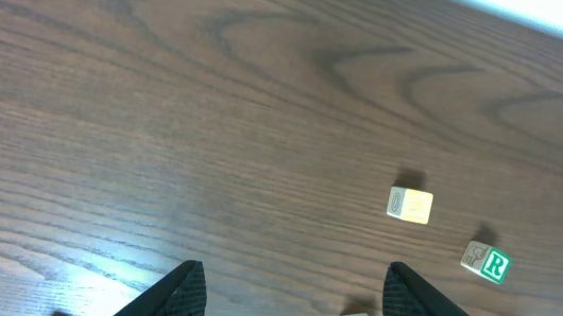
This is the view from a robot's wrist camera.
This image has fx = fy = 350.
Operator: Are my fingertips within 20 centimetres of the cube seen at <410, 200>? Return a boolean.
Robot: false
